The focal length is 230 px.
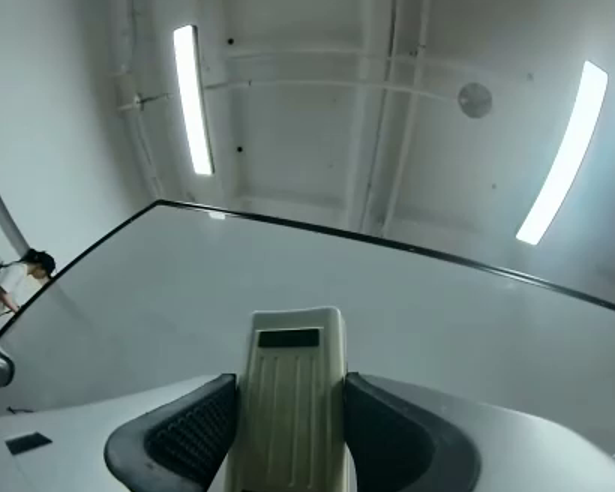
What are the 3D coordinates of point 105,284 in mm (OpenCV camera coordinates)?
(-348, 62, 306)

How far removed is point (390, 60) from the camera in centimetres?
133.0

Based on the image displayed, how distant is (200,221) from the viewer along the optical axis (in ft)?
1.509

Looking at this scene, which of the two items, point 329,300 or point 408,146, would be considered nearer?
point 329,300

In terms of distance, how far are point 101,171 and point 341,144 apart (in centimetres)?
259.5

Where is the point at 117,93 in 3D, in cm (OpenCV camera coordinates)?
(-205.3, -171.5, 176.8)

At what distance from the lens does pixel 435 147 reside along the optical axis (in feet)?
5.764

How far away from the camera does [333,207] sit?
2297 mm

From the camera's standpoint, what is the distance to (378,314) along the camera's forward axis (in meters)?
0.278

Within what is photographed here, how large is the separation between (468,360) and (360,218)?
2.030 metres

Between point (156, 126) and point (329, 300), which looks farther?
point (156, 126)

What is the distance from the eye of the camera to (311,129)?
1.919 metres

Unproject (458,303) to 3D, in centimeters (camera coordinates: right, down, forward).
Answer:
(21.9, 8.1, 28.8)

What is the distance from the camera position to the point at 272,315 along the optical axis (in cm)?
10.5

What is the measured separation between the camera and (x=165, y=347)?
0.754 feet

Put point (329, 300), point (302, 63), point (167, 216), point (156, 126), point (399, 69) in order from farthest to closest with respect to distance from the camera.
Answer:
point (156, 126) > point (302, 63) > point (399, 69) > point (167, 216) > point (329, 300)

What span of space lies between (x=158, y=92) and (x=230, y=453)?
9.145 ft

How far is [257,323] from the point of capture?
104mm

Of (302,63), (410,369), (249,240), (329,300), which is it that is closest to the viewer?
(410,369)

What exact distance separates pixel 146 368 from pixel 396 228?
2.382 m

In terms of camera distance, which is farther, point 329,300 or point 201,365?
point 329,300

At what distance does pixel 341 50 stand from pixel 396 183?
117.7cm

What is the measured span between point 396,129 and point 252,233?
172.9 centimetres
